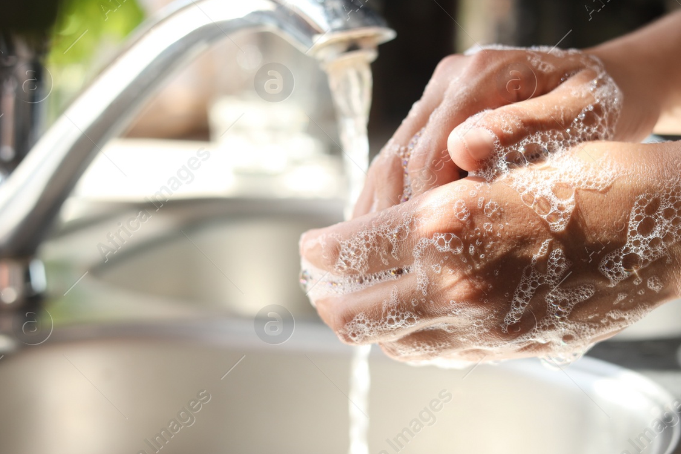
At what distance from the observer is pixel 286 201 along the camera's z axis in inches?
39.5

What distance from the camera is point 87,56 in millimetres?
1044

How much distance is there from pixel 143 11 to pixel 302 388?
0.65 m

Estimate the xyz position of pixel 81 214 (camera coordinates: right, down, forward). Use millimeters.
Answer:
(-288, -15, 887)

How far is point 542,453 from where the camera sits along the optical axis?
1.82 feet

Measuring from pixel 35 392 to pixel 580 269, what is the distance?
16.0 inches

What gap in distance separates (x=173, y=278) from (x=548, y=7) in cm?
128

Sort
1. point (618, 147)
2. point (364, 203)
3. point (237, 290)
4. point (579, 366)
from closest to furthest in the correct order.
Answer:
point (618, 147)
point (364, 203)
point (579, 366)
point (237, 290)

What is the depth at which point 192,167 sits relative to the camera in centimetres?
116

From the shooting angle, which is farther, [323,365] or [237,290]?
[237,290]

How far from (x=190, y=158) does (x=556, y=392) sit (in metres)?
0.78

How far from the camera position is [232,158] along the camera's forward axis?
1215 millimetres

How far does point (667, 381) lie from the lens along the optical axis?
523 millimetres

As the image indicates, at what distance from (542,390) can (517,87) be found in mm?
244

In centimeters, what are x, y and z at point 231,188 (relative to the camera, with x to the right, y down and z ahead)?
(-15, -5, 107)

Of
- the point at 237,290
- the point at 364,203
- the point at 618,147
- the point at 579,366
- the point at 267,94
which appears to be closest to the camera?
the point at 618,147

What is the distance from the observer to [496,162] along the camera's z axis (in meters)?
0.38

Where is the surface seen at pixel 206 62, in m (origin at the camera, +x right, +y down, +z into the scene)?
(-0.28, -0.34, 1.63)

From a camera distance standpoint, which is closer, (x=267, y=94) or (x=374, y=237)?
(x=374, y=237)

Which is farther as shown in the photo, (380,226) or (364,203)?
(364,203)

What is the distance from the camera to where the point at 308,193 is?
3.41 feet

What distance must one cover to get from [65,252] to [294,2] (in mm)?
415

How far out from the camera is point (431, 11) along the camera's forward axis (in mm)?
1851
